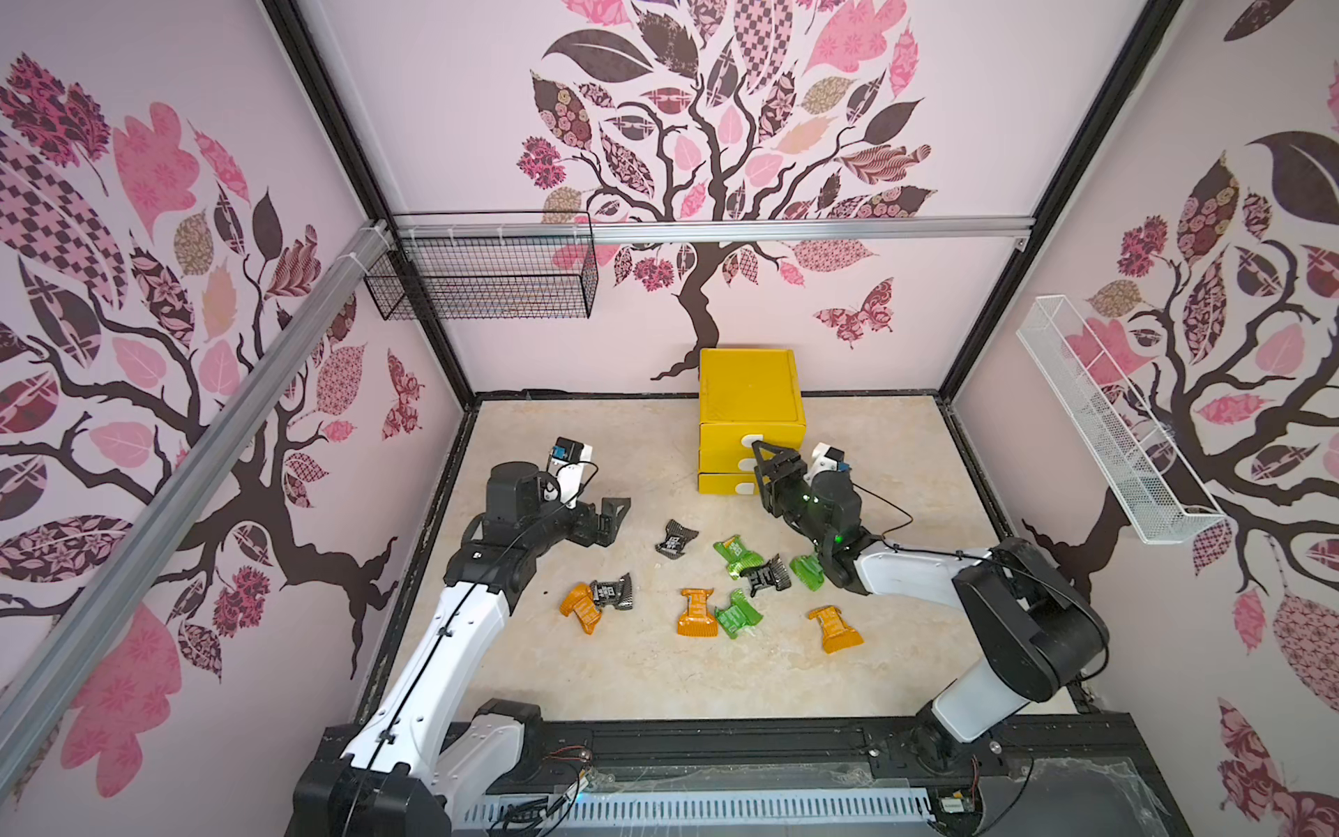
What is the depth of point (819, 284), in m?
1.065
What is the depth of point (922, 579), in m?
0.575
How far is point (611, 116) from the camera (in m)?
0.829
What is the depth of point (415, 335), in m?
1.074
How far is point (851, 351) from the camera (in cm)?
119.2
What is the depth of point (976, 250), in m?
1.016
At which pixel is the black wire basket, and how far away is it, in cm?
(412, 278), 99.7 cm
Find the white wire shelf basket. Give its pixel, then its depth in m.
(1090, 397), 0.844 m
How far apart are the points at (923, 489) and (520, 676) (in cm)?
85.3
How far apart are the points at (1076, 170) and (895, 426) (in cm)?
56.0
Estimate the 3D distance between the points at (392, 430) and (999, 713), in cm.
105.0
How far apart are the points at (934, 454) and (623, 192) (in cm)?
85.3
